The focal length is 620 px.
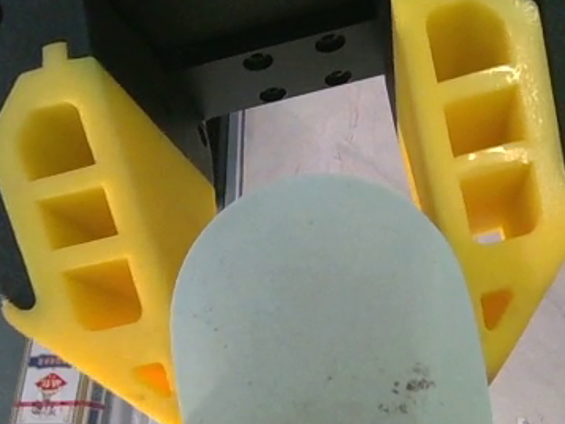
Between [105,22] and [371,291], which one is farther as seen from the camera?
[105,22]

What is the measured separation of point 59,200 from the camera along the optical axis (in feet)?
0.307

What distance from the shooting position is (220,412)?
0.258 ft

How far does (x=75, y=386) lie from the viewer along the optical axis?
39.3 centimetres

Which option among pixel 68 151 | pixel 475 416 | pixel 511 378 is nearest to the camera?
pixel 475 416

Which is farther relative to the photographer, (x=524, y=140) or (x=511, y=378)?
(x=511, y=378)

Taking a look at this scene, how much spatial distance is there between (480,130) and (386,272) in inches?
1.15

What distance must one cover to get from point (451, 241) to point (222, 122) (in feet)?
1.245

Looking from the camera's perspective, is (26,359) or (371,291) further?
(26,359)

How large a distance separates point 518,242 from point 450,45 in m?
0.031

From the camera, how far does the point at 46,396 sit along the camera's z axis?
0.399 metres

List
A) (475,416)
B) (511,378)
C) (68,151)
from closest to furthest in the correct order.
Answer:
(475,416)
(68,151)
(511,378)

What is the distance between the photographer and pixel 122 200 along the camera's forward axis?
94mm

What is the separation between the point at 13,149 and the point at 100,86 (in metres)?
0.015

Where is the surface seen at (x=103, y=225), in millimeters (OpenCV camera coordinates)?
(-28, 2, 102)

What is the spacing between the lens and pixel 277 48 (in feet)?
0.437

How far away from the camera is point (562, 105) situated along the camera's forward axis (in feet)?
0.276

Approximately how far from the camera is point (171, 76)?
135 mm

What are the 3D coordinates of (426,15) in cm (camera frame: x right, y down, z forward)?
(2.0, -2.7, 8.7)

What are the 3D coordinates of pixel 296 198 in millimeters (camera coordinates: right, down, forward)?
(2, -2, 80)

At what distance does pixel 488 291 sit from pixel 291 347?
0.030 meters

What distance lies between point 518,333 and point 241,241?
0.043 meters

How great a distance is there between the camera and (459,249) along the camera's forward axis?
0.284 ft
